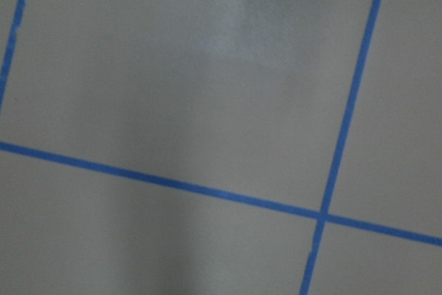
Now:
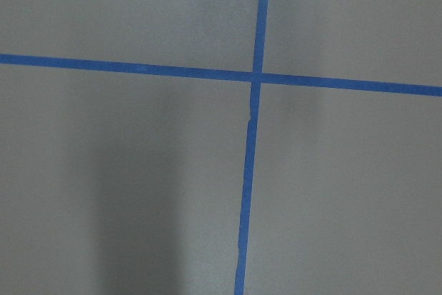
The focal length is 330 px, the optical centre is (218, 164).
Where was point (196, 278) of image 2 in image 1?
out of view
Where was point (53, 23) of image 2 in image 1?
[151, 144]
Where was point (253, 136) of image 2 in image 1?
[311, 265]
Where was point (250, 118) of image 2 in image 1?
[310, 249]
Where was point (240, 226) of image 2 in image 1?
out of view
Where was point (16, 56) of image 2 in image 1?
[113, 167]
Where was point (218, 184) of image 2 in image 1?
out of view
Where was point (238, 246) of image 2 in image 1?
out of view
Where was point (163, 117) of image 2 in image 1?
[235, 238]
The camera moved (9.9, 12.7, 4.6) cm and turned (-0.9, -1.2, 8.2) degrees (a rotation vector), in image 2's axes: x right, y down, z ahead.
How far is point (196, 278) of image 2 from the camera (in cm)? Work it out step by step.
Match in image 1: out of view, so can't triangulate
Depth by eye ≈ 36.0 cm
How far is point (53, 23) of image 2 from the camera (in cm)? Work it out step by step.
Match in image 1: (151, 144)
Lens distortion: small
With the camera's turn undone = (151, 144) rotated by (0.9, 1.2, -8.2) degrees = (156, 148)
Disparity in y = 148 − 23 = 125 px
Pixels from centre = 148 − 164 = -16 px
Depth = (focal length × move down − pixels from centre × move ahead) / disparity = (330 × 12.7 − (-16) × 4.6) / 125 = (4191 − (-73.6)) / 125 = 4264.6 / 125 = 34.1 cm
